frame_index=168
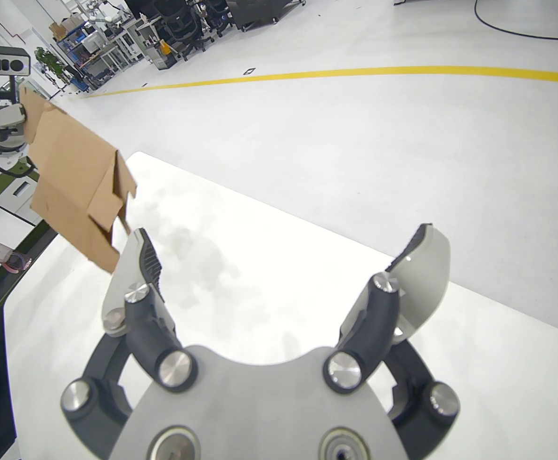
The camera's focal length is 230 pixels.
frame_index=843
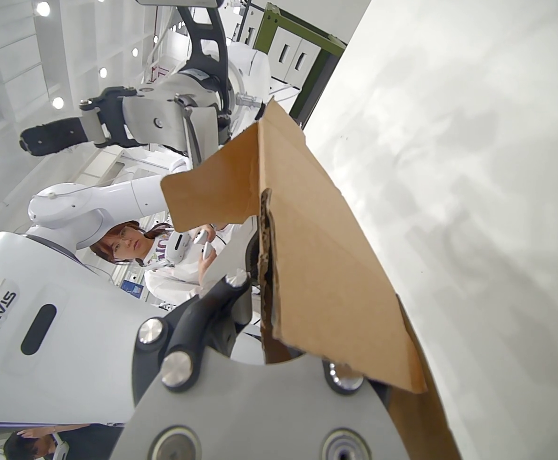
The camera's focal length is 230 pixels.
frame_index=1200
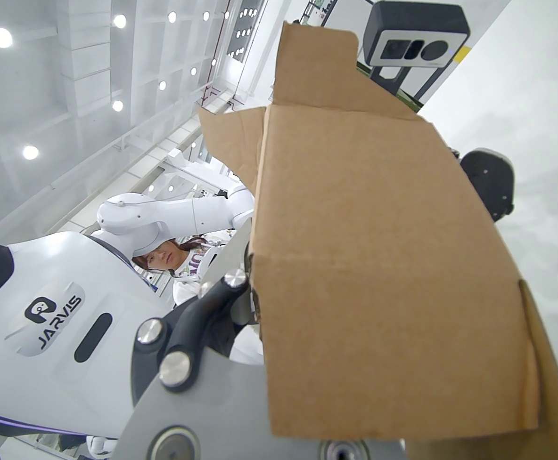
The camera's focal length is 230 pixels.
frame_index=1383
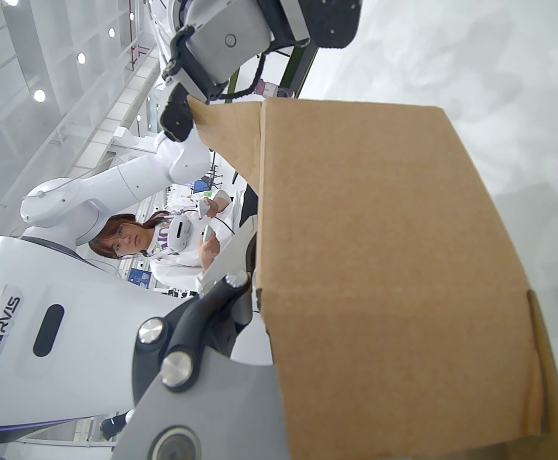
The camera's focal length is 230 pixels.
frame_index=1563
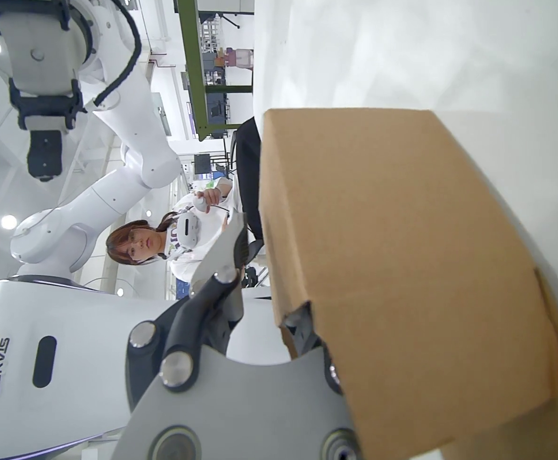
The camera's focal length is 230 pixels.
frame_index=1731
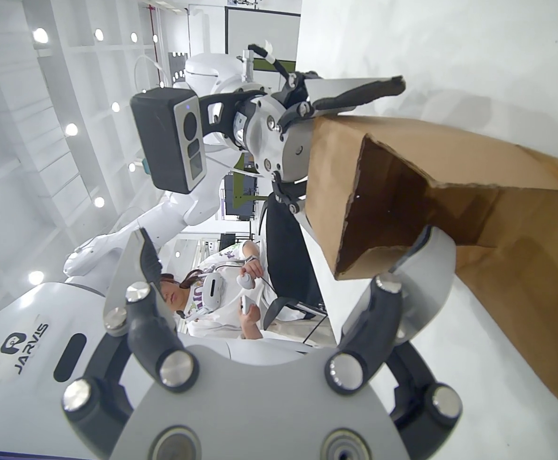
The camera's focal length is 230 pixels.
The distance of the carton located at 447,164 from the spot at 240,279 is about 94.0 cm.
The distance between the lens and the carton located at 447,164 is 8.1 cm.
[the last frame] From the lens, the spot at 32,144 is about 332.0 cm away.
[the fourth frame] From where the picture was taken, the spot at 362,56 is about 31.2 cm away.
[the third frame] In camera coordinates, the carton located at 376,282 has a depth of 5.9 cm.
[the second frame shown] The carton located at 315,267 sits 7.9 cm from the camera.
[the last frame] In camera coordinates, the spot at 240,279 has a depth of 96.4 cm.
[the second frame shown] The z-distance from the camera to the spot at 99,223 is 46.2 cm.
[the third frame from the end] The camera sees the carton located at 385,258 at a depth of 6.3 cm.
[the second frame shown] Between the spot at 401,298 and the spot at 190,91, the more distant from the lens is the spot at 401,298.
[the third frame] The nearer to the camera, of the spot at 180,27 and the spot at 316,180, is the spot at 316,180.
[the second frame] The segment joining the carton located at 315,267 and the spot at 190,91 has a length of 18.3 cm.
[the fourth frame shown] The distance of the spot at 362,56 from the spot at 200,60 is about 28.4 cm.
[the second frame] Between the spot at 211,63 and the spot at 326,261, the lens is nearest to the spot at 326,261.
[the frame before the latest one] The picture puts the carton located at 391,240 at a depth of 6.7 cm.
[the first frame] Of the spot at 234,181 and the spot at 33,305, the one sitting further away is the spot at 234,181.
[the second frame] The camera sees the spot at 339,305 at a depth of 7.6 cm.
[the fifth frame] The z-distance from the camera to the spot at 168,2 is 426.3 cm.
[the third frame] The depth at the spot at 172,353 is 6.1 cm.
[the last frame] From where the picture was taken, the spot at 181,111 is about 12.9 cm away.
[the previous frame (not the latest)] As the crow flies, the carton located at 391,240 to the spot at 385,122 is 5.6 cm.
